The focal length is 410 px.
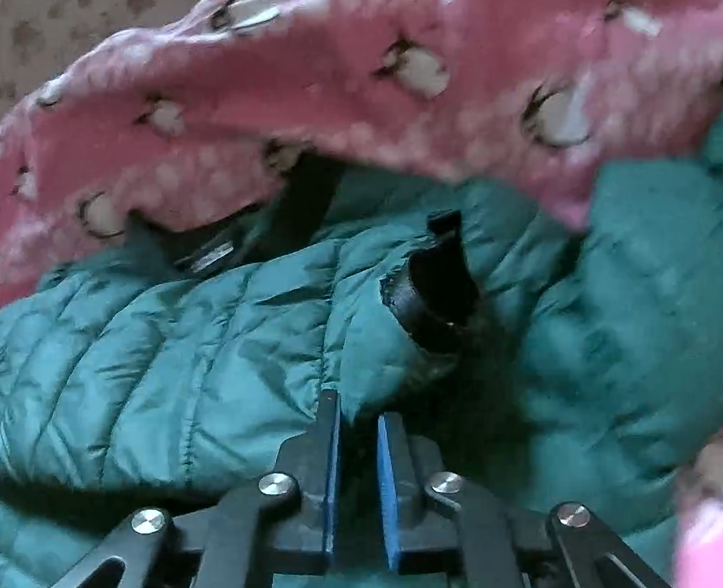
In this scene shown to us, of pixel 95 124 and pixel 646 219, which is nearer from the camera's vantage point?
pixel 646 219

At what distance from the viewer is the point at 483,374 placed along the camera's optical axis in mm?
171

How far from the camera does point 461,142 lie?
0.26 metres

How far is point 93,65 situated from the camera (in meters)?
0.23

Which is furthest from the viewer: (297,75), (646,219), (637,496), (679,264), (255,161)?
(255,161)

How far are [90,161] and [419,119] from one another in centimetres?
27.2

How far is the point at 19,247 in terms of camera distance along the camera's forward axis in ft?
1.03

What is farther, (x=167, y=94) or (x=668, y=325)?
(x=167, y=94)

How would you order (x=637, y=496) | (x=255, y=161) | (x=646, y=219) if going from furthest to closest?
(x=255, y=161), (x=646, y=219), (x=637, y=496)

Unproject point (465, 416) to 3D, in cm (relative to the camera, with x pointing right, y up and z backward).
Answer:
(4.2, -4.9, -15.8)

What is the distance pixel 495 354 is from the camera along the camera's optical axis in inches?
7.13

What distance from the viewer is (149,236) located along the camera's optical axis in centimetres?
28.6

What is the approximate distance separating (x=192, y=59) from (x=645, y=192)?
0.956ft

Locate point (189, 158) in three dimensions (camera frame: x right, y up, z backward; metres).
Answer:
(-0.130, 0.103, -0.280)

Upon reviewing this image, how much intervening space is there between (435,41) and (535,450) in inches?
9.74

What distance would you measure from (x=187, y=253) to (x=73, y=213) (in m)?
0.15

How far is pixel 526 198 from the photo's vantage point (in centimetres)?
24.4

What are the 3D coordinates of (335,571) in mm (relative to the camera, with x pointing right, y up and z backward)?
(-9, -102, -127)

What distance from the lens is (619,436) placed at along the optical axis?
0.13 metres

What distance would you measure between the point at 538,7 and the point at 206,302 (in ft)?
0.97

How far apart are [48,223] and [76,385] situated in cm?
24.4

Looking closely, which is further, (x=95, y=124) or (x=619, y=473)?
(x=95, y=124)

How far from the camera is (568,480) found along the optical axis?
12.8 centimetres
